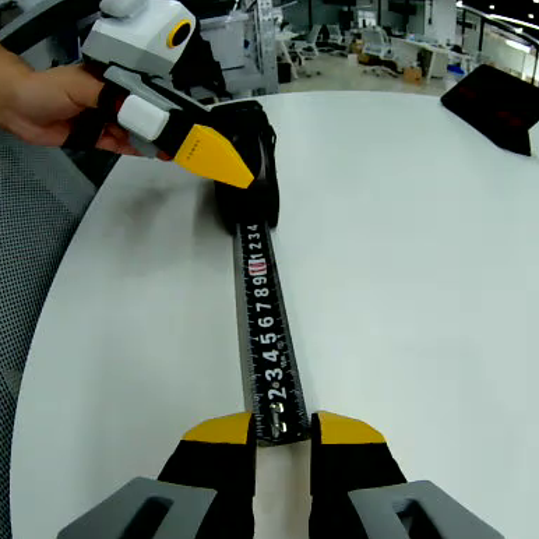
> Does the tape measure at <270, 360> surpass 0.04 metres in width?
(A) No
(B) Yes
(A) No
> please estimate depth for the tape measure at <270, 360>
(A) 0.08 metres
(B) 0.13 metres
(B) 0.13 metres
